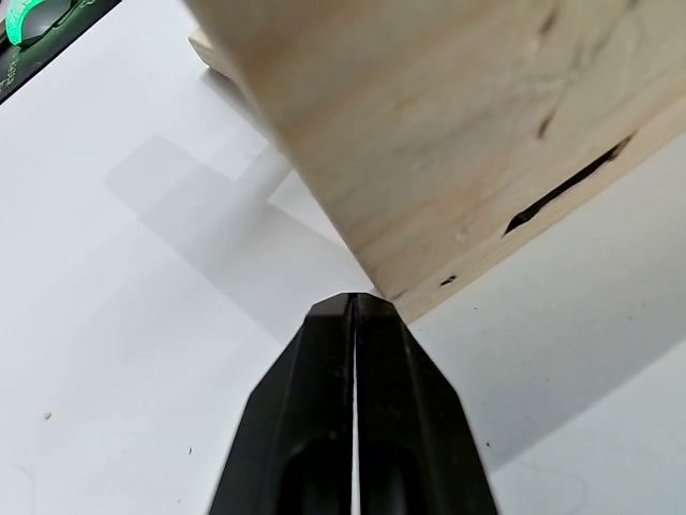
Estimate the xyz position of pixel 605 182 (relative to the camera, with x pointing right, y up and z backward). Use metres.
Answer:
(0.089, 0.034, -0.113)

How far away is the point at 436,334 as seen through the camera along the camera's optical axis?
0.12 m

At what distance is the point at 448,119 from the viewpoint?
0.199ft

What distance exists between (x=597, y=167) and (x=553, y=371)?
2.58 inches

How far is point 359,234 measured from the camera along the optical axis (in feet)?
0.22

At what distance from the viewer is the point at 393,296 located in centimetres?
9.7

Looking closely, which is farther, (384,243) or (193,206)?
(193,206)

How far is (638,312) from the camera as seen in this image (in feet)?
0.33

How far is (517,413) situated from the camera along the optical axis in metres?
0.10

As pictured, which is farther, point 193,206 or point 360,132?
point 193,206

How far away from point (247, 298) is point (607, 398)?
13.3 centimetres

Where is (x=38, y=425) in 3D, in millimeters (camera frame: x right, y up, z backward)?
(-149, -69, -153)

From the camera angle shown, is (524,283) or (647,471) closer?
(647,471)

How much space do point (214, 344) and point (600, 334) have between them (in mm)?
142

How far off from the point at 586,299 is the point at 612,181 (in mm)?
46

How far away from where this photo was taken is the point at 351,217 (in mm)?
62

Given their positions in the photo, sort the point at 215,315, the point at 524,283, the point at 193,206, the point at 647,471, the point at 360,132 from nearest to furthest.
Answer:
the point at 360,132
the point at 647,471
the point at 524,283
the point at 215,315
the point at 193,206

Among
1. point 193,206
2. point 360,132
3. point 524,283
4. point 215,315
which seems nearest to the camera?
point 360,132

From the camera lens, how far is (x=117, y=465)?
132 millimetres

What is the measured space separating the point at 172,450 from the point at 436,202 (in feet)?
0.44

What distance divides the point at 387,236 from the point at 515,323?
6.6 cm

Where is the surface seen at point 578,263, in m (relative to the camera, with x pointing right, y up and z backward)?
(0.078, 0.006, -0.111)

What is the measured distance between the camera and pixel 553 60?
0.206ft
